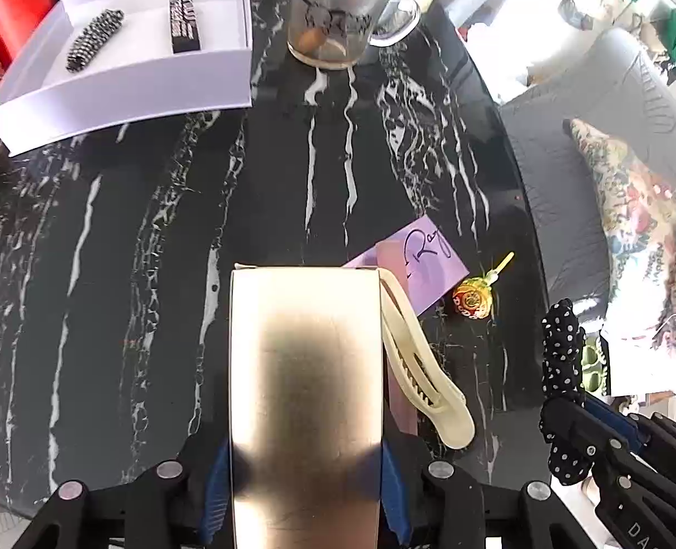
Operator: Tell me if the spot at (558, 142) is nearer to the camera than 80 cm. Reply YES or NO.
Robot: YES.
Operator: Identify the one closer to the camera: the spot at (158, 206) or the spot at (323, 90). Reply in plain English.
Robot: Of the spot at (323, 90) and the spot at (158, 206), the one nearer the lens is the spot at (158, 206).
Operator: In three-dimensional space, how far apart are the spot at (478, 430) and the spot at (558, 142)? Reply in plain English.
Robot: The 3D distance between the spot at (478, 430) and the spot at (558, 142) comes to 43.8 cm.
Operator: Using depth, how far is the spot at (158, 206) from the spot at (323, 90)? Reply in plain English.
Robot: The 3D distance between the spot at (158, 206) and the spot at (323, 90) comes to 17.4 cm.
Operator: i need the depth for the spot at (351, 291)
Reply in plain English.
Robot: The photo places the spot at (351, 291) at a depth of 10.0 cm.
